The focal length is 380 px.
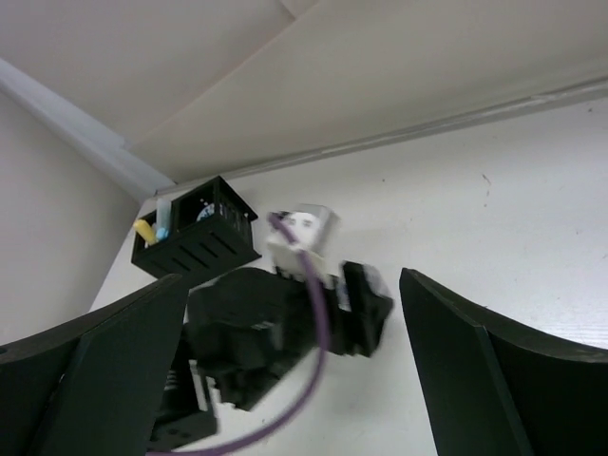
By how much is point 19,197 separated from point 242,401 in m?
0.799

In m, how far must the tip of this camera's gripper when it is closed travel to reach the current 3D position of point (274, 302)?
0.124

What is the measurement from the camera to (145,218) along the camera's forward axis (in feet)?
2.280

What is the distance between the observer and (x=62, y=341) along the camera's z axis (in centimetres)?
8.1

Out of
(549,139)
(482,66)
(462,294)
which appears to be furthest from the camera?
(482,66)

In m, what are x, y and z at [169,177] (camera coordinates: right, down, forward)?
(-0.379, -0.149, 1.042)

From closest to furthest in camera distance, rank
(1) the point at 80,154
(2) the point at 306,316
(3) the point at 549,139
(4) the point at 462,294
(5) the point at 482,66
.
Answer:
(2) the point at 306,316 → (4) the point at 462,294 → (3) the point at 549,139 → (5) the point at 482,66 → (1) the point at 80,154

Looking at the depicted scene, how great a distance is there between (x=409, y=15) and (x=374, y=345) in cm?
46.2

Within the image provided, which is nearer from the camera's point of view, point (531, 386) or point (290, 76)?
point (531, 386)

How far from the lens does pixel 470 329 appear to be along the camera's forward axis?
0.086 m

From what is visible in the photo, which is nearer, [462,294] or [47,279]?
[462,294]

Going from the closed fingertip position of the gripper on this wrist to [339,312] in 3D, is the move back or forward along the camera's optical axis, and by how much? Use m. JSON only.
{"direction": "forward", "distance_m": 0.198}

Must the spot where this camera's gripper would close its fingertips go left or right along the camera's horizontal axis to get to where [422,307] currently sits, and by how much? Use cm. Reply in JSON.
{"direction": "right", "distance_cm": 4.3}

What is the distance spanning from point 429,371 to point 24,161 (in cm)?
99.5

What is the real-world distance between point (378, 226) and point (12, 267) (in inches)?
29.64

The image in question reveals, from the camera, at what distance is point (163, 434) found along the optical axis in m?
0.251

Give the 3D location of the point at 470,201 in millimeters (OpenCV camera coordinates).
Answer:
(244, -43, 553)

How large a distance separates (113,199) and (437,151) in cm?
84.6

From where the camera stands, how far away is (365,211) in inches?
25.04

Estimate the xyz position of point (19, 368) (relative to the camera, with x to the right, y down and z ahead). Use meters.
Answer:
(-0.049, 0.024, 0.064)

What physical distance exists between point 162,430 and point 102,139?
901mm

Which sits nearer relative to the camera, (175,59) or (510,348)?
(510,348)

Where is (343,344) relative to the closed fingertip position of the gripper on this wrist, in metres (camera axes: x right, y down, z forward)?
(0.041, 0.089, 0.207)

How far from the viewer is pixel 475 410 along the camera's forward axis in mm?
84

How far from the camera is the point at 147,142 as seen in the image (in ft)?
3.031

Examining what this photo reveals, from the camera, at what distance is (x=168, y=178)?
1.048 m

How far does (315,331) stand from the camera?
0.330 m
